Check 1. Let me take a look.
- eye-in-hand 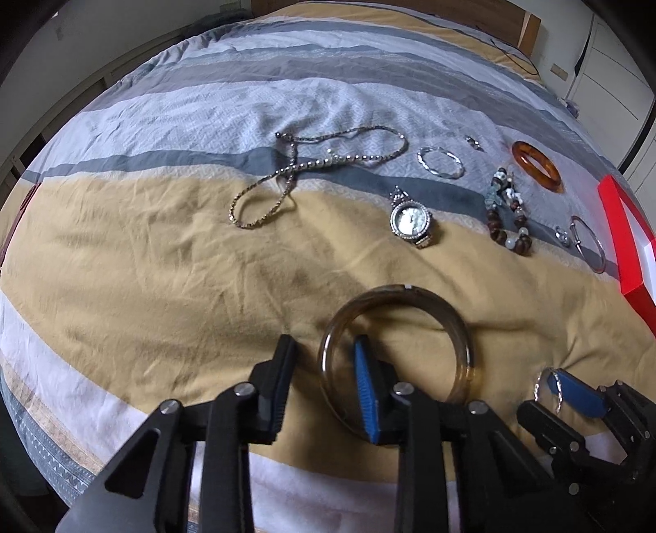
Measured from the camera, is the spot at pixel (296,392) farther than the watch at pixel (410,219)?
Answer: No
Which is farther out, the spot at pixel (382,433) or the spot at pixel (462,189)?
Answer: spot at pixel (462,189)
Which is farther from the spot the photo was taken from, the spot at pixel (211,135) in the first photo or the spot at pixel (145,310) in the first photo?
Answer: spot at pixel (211,135) in the first photo
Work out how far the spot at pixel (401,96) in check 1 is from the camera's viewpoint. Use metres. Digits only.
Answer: 0.226
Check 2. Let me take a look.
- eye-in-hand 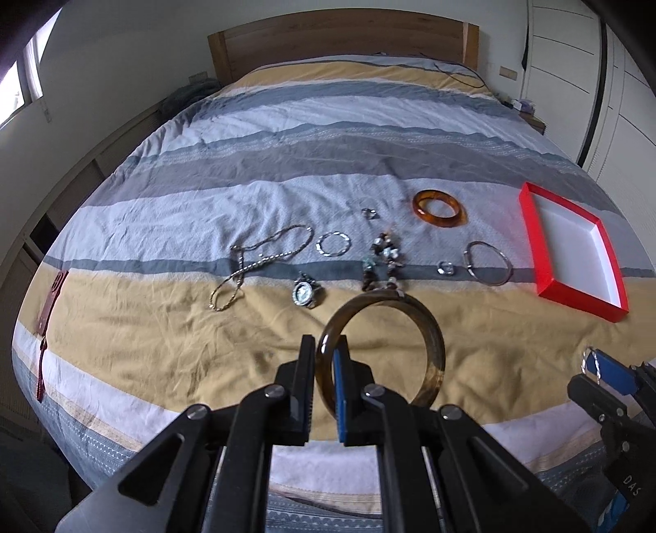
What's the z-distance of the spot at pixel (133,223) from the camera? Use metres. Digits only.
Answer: 0.381
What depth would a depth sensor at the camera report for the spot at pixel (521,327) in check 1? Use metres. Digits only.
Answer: 0.110
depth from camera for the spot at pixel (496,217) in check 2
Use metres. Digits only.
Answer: 0.310
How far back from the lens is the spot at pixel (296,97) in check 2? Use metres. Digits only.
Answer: 0.788
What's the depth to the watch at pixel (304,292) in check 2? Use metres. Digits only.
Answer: 0.261
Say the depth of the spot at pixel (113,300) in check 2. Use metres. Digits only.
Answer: 0.274
